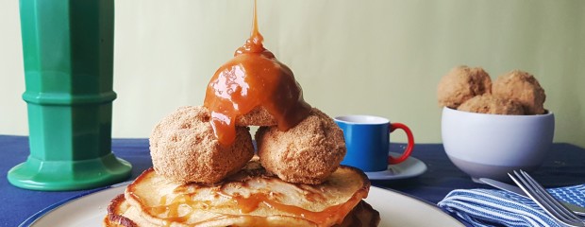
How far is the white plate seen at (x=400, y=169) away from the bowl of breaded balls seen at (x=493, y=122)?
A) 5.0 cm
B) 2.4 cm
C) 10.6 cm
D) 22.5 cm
C
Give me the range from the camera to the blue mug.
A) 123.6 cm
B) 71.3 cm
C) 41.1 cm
B
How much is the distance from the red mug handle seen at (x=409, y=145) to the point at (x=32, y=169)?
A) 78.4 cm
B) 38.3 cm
B
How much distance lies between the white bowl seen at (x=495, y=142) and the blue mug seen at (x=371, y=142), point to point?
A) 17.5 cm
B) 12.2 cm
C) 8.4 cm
B
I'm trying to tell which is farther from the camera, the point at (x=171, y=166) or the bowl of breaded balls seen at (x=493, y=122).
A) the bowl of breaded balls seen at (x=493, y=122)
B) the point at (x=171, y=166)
A
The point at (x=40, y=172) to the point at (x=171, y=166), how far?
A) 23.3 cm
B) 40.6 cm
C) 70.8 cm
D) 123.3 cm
A
